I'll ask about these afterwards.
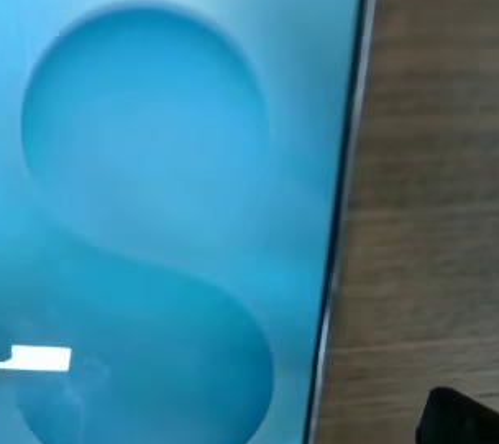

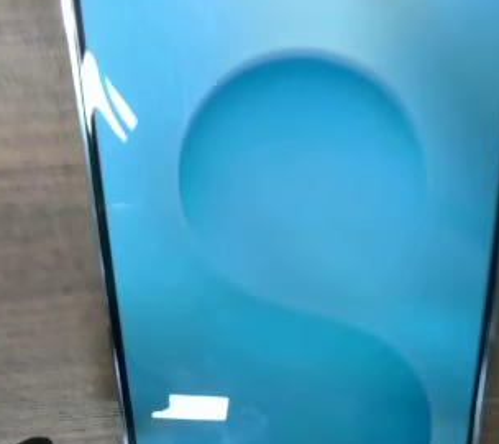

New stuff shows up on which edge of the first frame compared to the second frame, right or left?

right

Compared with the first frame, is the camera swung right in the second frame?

no

